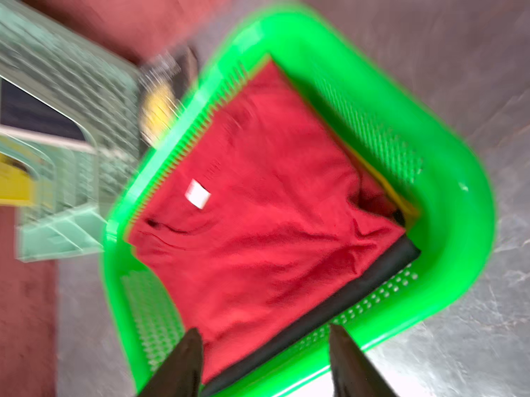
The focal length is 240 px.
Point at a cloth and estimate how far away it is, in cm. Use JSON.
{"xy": [285, 230], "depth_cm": 24.3}
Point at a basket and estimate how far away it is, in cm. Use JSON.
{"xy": [405, 142], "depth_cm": 16.0}
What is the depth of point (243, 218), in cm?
26.8
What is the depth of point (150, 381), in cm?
6.8
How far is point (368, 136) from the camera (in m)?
0.20
